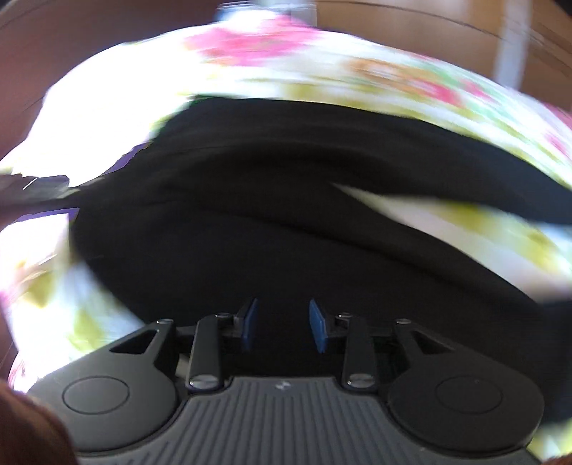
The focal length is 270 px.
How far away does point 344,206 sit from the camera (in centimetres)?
24.7

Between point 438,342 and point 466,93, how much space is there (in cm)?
76.8

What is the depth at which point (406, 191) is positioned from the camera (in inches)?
10.33

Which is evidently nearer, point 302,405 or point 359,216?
point 302,405

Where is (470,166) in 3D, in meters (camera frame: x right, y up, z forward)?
(0.261, 0.106, 0.292)

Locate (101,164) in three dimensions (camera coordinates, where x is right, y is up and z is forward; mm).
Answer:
(-342, 148, 404)

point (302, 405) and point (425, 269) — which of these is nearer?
point (302, 405)

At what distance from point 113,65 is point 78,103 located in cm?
13.4

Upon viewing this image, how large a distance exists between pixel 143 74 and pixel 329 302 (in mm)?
647

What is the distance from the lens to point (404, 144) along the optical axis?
0.317m

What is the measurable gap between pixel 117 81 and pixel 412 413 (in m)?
0.727

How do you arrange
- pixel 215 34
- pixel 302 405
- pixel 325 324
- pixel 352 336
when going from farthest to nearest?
pixel 215 34 → pixel 325 324 → pixel 352 336 → pixel 302 405

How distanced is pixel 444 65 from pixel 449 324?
106.9 centimetres

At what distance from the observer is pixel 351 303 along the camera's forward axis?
18.2 cm

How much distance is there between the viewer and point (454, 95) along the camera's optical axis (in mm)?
498

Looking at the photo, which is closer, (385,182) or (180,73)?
(385,182)

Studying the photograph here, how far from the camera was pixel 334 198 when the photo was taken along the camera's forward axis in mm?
253

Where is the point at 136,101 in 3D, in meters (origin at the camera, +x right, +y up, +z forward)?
(-0.330, 0.316, 0.474)

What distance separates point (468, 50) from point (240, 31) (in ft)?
6.032

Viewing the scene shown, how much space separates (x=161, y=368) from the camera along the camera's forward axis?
2.48 inches

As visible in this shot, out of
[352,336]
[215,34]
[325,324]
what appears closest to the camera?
[352,336]

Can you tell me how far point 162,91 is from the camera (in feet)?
1.590

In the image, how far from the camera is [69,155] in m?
0.416
